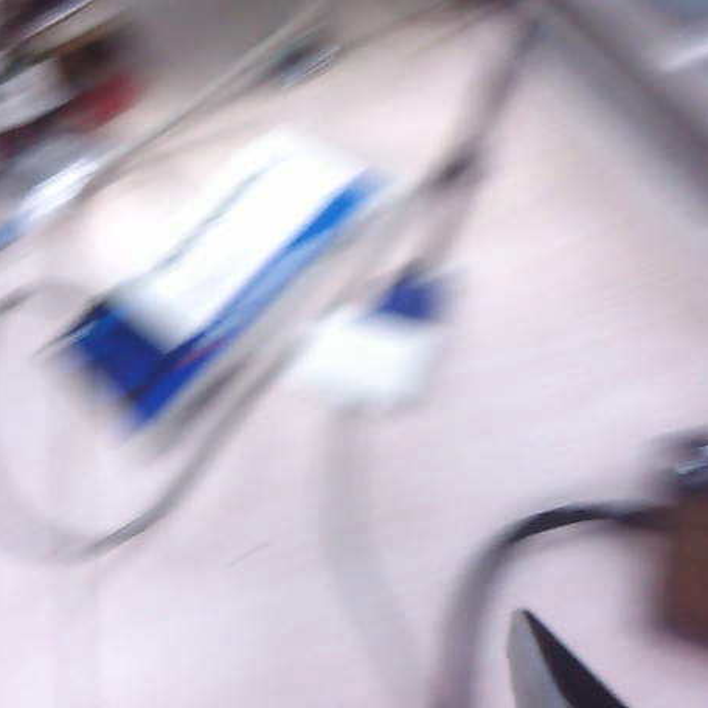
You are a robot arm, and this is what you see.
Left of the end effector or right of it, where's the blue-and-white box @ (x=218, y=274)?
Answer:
left
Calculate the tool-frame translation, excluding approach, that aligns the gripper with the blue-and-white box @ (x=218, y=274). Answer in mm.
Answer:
left: 42, down: 77
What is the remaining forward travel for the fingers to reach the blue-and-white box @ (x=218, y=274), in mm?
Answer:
289
